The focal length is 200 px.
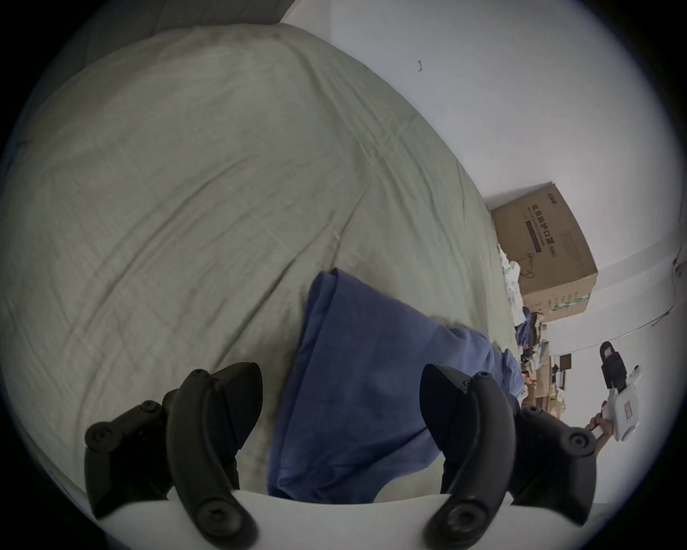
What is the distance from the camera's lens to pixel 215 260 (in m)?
0.102

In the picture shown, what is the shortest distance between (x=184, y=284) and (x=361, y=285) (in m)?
0.119

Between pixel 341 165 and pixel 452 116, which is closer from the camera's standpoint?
pixel 341 165

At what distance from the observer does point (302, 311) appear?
127mm

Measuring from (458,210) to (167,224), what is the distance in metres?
0.526

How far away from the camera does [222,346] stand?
0.302 feet

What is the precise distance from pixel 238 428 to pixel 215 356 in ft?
0.131

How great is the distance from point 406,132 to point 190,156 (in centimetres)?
46.6

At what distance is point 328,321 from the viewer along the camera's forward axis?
0.434ft

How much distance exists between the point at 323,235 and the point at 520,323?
1.008 meters

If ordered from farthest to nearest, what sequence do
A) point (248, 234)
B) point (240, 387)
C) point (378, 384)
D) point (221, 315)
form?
point (378, 384), point (248, 234), point (221, 315), point (240, 387)

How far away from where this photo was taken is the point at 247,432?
0.070 meters

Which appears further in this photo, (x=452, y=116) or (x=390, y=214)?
(x=452, y=116)

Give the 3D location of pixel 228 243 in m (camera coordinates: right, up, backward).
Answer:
(-0.069, 0.020, -0.109)

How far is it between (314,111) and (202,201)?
0.193 m

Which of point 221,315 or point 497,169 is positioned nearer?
point 221,315

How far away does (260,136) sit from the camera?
0.466ft

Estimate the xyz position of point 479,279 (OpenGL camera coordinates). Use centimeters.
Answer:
(30.5, -0.7, -39.1)

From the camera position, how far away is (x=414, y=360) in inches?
6.52

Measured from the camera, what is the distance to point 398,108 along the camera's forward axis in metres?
0.456

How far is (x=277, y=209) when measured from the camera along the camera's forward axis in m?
0.135

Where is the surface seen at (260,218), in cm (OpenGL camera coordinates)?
(-5.6, 3.8, -12.6)

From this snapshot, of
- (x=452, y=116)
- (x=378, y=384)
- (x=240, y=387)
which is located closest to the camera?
(x=240, y=387)
